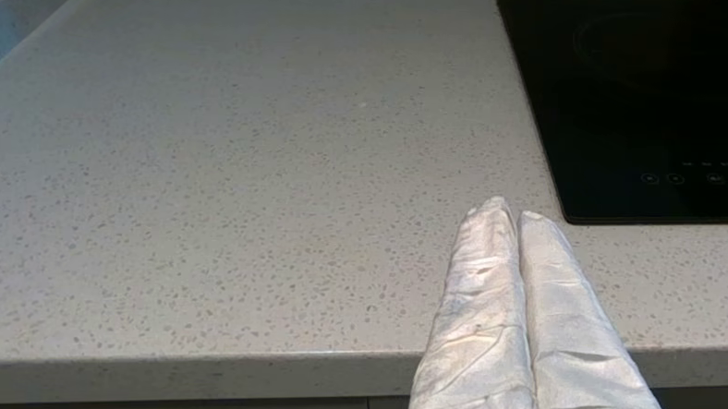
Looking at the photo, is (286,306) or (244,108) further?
(244,108)

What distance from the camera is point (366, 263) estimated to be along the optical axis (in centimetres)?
33.6

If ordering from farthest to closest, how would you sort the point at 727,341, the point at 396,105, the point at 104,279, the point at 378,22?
the point at 378,22, the point at 396,105, the point at 104,279, the point at 727,341

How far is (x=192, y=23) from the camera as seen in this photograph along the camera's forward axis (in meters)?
0.604

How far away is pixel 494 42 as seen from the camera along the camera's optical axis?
1.853 feet

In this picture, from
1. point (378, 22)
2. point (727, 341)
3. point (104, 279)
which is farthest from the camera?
point (378, 22)

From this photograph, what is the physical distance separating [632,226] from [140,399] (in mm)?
287

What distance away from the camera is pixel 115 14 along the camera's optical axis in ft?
2.047

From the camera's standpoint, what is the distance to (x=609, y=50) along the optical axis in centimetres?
53.7

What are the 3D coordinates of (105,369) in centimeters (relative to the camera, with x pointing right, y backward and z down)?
(-12.0, -29.8, 7.9)

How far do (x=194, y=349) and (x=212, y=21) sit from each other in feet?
1.308

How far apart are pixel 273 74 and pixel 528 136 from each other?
21.7 centimetres

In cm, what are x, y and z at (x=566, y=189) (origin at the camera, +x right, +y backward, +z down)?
(13.1, -37.8, -1.0)

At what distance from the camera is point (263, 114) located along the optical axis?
46.9cm

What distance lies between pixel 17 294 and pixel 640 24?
0.561m

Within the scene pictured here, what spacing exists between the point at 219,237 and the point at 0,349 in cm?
11.4

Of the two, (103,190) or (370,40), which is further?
(370,40)

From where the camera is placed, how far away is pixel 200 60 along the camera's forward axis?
0.540m

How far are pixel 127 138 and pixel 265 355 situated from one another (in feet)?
0.738

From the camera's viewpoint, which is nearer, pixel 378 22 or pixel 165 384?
pixel 165 384

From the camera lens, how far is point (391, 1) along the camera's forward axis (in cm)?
64.8

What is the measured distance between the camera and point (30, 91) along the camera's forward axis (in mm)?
501

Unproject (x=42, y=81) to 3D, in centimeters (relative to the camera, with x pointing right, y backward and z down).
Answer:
(-24.4, -51.5, -9.3)
